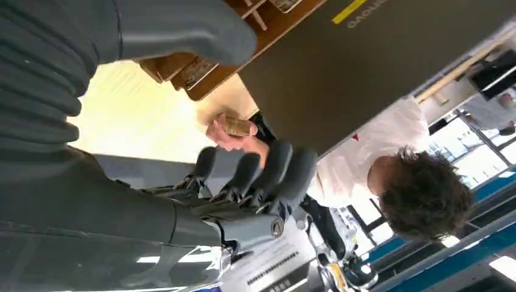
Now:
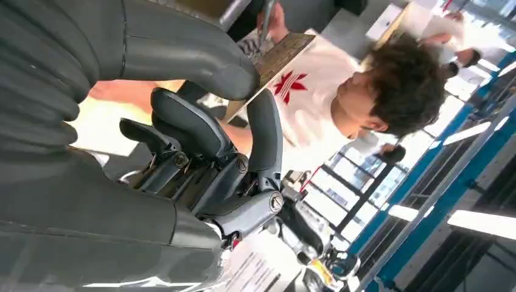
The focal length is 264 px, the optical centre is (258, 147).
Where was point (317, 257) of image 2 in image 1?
[337, 261]
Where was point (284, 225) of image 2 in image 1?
[313, 224]
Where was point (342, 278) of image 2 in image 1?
[355, 287]
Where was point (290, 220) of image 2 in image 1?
[320, 219]
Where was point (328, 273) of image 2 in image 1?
[343, 278]
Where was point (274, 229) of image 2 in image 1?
[303, 224]
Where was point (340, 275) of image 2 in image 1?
[354, 283]
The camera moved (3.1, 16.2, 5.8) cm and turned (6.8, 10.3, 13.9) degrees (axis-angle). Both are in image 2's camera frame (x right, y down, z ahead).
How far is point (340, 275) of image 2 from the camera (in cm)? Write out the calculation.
Match in image 1: (354, 283)
Lens distortion: small
Without the rotation = (354, 283) rotated by (-6.8, -10.3, -13.9) degrees = (341, 293)
Parallax in y = 293 - 275 = 18 px
Pixels from centre = 293 - 147 = 146 px
Depth = (focal length · move down - pixels from centre · move ahead) / parallax = (264 · 16.2 - 146 · 5.8) / 18 = (4276.8 - 846.8) / 18 = 3430 / 18 = 190.6 cm
